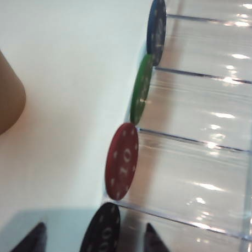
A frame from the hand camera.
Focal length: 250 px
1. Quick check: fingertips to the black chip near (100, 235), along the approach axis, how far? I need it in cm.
0.5 cm.
